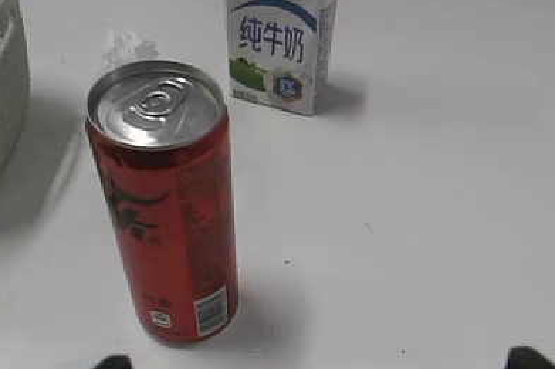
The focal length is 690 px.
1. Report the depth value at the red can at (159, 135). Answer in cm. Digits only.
26.4
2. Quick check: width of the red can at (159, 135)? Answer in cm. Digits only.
5.1
